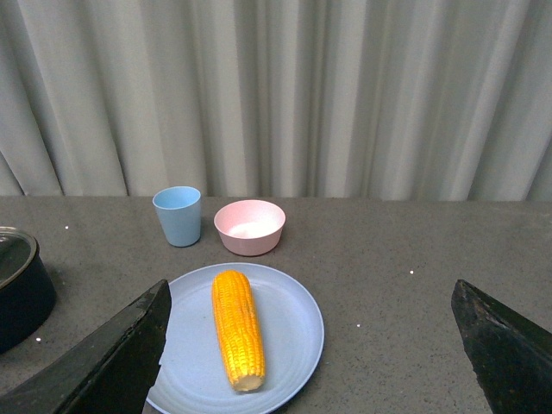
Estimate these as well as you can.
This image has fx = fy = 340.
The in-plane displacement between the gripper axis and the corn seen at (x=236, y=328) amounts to 5.2 cm left and 23.1 cm down.
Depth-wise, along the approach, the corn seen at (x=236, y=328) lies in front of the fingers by 18.6 cm.
